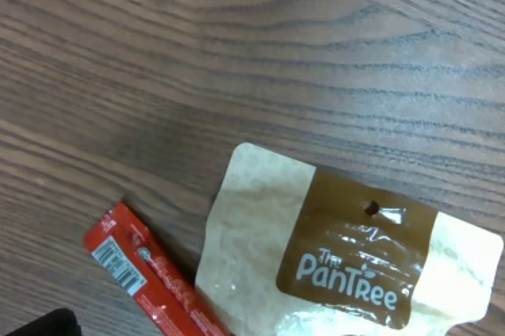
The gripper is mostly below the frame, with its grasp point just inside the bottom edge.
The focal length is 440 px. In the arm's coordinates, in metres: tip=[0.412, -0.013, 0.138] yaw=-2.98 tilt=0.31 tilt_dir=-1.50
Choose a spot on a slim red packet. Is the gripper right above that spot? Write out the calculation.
Slim red packet: at (122, 245)
Spot straight below the gripper: (297, 207)
Gap right in the image ≈ -0.092 m
Gap up in the image ≈ -0.022 m
Image right, in the arm's axes = (cos(yaw), sin(yaw)) = (cos(-2.98), sin(-2.98)) = (-0.987, -0.161)
Image up, in the arm's axes = (-sin(yaw), cos(yaw)) = (0.161, -0.987)
Move = gap right × image right + gap up × image up = -0.092 × (-0.987, -0.161) + (-0.022) × (0.161, -0.987) = (0.087, 0.037) m
Target = tip + move = (0.412, -0.013) + (0.087, 0.037) = (0.499, 0.024) m
Length of the move = √(0.087² + 0.037²) = 0.095 m
Lined up (within 0.02 m)? 0.095 ≥ 0.02, so no
